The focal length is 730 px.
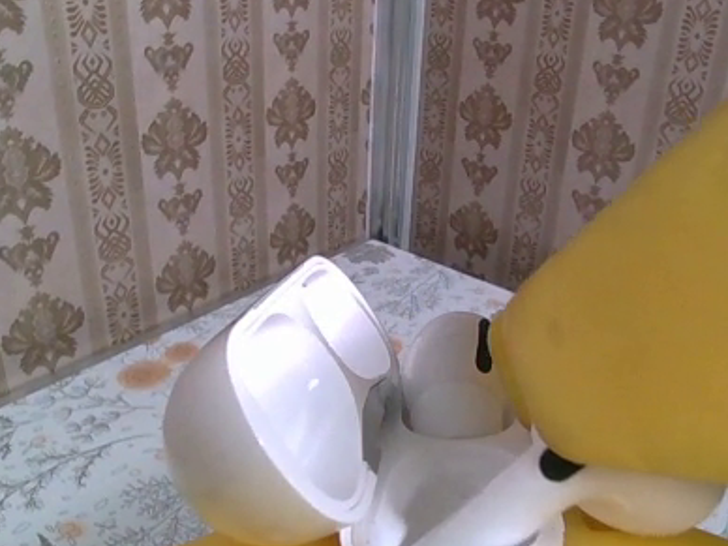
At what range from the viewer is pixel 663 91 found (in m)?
0.656

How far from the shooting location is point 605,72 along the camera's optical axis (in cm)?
68.9

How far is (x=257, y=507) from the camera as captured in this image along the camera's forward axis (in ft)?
0.205

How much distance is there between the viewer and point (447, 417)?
79mm

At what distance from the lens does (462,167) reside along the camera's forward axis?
0.841m

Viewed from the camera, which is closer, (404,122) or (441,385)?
(441,385)

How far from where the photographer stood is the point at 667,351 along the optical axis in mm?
50

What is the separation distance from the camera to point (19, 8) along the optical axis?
53.5cm

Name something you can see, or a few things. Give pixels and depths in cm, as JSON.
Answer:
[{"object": "metal corner post", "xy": [400, 6], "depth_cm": 79.9}]

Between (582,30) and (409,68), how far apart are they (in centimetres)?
21.1

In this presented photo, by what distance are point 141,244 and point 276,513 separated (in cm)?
64.7

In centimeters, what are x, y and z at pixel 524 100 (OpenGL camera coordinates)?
(17.1, 18.3, -75.8)

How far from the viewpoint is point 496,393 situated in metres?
0.078

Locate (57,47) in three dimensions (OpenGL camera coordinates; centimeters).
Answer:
(-22.7, 16.8, -56.3)

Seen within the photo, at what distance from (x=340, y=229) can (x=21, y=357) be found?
0.382 metres

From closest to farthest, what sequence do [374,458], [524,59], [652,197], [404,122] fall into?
[652,197], [374,458], [524,59], [404,122]

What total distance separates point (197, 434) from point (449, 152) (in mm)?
807

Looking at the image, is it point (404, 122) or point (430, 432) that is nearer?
point (430, 432)
